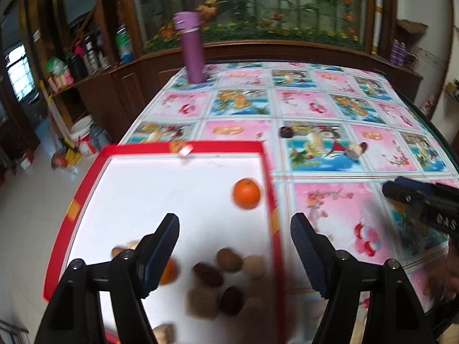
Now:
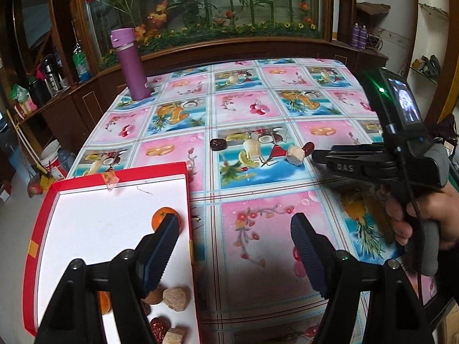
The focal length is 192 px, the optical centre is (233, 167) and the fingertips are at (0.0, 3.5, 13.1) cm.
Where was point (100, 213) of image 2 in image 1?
[165, 180]
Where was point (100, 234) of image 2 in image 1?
[165, 201]
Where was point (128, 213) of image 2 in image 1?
[199, 182]
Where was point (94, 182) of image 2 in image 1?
[157, 150]
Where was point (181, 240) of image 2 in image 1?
[258, 212]
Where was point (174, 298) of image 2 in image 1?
[252, 266]
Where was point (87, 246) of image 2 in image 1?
[147, 212]
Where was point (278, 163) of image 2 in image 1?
[338, 156]
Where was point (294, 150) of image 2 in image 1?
[354, 146]
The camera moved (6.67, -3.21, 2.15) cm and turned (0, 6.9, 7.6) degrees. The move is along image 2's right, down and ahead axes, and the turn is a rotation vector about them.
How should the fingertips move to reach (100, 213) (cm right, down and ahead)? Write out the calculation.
In image 1: (165, 180)
Lens distortion: too large to triangulate
Depth by eye: about 21.7 cm
Right of the camera: about -18.7 cm
Down from the camera: about 6.4 cm
From the fingertips = (right, down, depth) - fingertips = (-18.7, 6.4, 21.7) - (0.0, 3.5, 13.1) = (-18.7, 2.9, 8.6) cm
Between the fingers? no
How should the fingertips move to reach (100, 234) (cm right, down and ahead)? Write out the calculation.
In image 1: (165, 201)
Lens distortion: too large to triangulate
Depth by eye: about 19.4 cm
Right of the camera: about -17.2 cm
Down from the camera: about 8.6 cm
From the fingertips = (right, down, depth) - fingertips = (-17.2, 8.6, 19.4) - (0.0, 3.5, 13.1) = (-17.2, 5.1, 6.3) cm
Between the fingers? no
